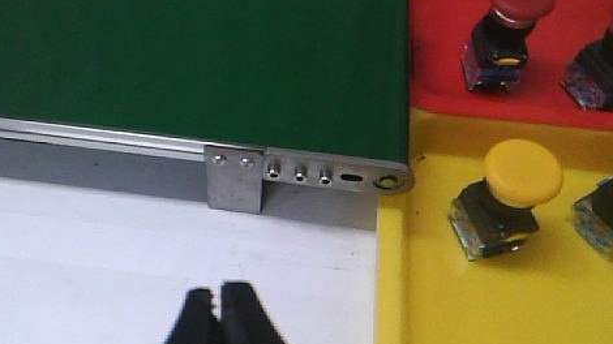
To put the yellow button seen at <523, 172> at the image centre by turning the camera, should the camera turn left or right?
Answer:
Right
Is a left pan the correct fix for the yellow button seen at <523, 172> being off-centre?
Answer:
No
